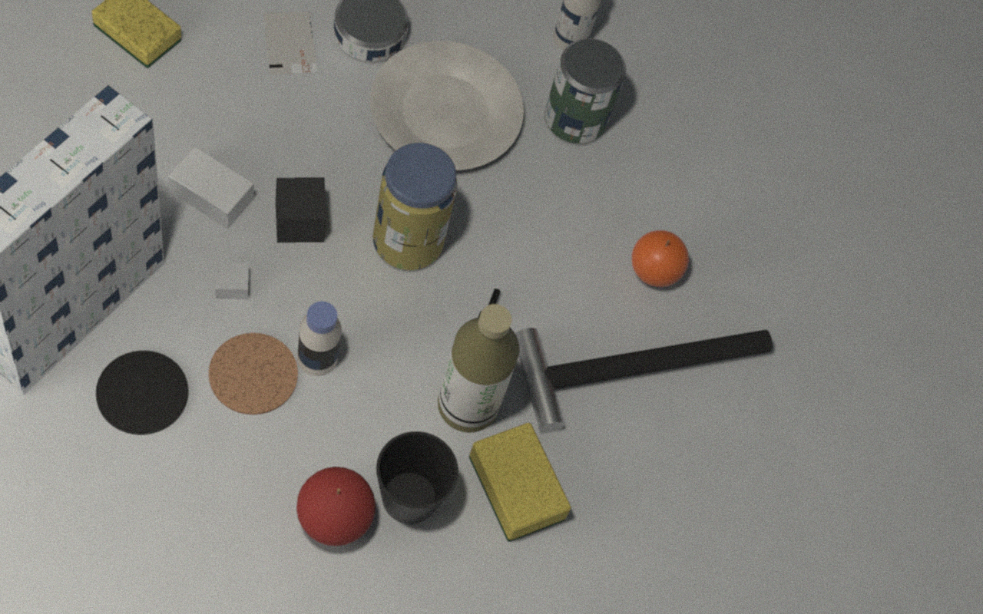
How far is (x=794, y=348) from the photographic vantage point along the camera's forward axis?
1780 mm

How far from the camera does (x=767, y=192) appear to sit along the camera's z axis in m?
1.87

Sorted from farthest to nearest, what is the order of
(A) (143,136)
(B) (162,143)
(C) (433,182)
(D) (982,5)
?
(D) (982,5)
(B) (162,143)
(C) (433,182)
(A) (143,136)

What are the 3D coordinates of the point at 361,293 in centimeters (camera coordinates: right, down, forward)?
(-13.9, -1.4, 173.5)

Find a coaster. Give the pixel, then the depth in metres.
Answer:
(142, 392), 1.645 metres

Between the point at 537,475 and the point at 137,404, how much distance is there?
1.345 feet

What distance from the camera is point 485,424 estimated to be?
167.3 centimetres

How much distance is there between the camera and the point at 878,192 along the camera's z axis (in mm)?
1891

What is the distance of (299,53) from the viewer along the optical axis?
6.112 feet

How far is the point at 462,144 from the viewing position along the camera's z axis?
183.5 centimetres

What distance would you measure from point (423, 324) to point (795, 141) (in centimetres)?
51.1

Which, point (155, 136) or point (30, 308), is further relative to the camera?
point (155, 136)

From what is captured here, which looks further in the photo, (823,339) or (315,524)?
(823,339)

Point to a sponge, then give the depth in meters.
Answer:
(137, 28), 1.814 meters

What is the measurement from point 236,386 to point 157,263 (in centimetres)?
16.0

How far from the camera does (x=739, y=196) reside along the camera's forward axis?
1.86 metres

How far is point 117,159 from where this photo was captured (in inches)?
57.70

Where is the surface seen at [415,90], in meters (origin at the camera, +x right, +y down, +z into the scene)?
(-0.087, -0.248, 1.859)

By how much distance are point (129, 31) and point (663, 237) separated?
636 mm
